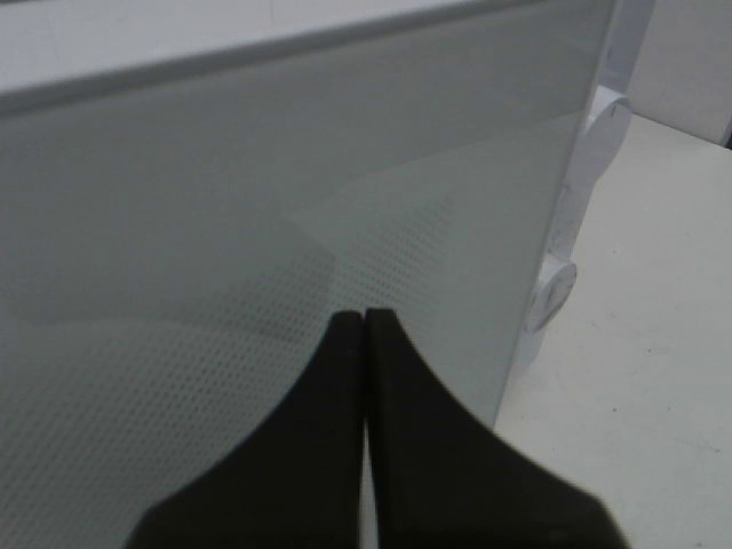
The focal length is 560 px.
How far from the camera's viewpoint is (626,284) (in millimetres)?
427

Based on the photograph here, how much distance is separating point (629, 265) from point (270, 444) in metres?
0.432

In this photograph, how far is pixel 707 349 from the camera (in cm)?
37.7

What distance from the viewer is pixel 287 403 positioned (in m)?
0.083

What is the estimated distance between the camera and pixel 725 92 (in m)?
0.586

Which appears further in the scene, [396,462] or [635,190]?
[635,190]

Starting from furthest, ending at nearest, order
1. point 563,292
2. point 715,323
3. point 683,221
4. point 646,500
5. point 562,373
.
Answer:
point 683,221
point 715,323
point 562,373
point 646,500
point 563,292

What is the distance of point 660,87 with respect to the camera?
63.1 centimetres

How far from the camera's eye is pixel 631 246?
464mm

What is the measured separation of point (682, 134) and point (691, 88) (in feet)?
0.163

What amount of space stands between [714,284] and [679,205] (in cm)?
11.0

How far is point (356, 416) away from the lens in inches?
3.24

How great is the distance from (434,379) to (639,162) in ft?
1.852

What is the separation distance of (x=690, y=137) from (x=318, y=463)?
68.3cm

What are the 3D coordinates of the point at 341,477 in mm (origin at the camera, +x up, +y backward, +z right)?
(-26, -64, -3)

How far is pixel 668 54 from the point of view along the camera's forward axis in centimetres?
61.2

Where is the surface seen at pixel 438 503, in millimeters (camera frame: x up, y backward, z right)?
(-25, -57, 7)

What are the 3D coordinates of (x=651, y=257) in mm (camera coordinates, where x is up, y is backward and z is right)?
(-7, -453, 229)

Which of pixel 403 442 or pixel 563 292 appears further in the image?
pixel 563 292

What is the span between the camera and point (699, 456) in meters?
0.313

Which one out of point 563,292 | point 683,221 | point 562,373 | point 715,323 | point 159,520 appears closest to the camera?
point 159,520

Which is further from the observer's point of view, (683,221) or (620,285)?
(683,221)
